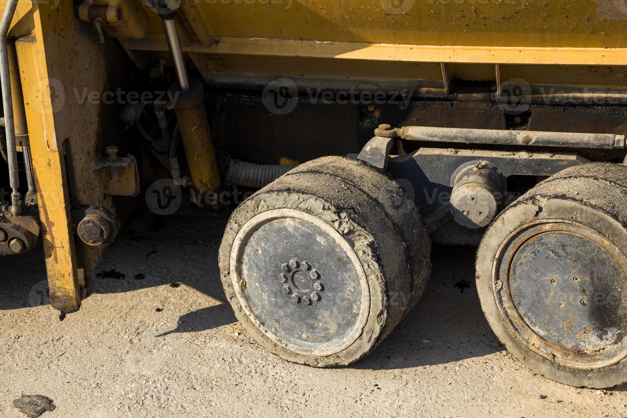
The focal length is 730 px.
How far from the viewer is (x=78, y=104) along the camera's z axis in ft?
11.3

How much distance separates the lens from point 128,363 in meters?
3.52

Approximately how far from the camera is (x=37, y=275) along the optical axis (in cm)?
430

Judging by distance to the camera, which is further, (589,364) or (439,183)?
(439,183)

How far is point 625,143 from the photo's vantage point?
341cm

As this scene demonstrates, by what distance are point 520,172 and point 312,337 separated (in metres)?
1.29

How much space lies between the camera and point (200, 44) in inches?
144

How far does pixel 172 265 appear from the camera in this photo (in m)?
4.38

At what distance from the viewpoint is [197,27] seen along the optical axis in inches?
139

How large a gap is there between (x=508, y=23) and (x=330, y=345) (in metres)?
1.65

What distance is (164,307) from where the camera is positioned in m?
3.98

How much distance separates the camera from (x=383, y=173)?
3592mm

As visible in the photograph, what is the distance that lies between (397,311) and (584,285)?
794mm

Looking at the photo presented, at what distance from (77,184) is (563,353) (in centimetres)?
232

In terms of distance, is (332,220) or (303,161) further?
(303,161)

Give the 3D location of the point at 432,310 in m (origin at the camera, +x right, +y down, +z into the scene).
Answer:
(0.64, 0.54, 3.89)

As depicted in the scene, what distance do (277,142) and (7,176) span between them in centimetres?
149

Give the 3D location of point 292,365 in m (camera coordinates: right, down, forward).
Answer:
(-0.10, 0.75, 3.47)

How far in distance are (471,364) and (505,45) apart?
4.87ft

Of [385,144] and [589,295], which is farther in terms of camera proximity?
[385,144]

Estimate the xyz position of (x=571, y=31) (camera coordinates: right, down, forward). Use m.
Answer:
(1.12, -0.77, 3.17)
